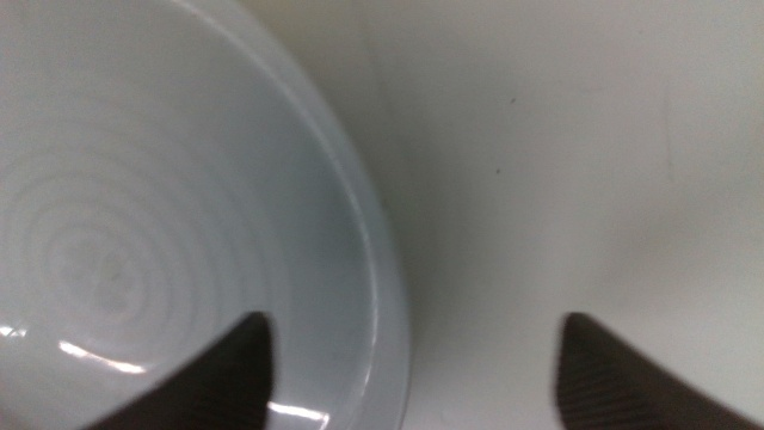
### How far would my fingertips travel in a straight line to get to the grey bowl near (143, 215) (centimeters)?
8.4 centimeters

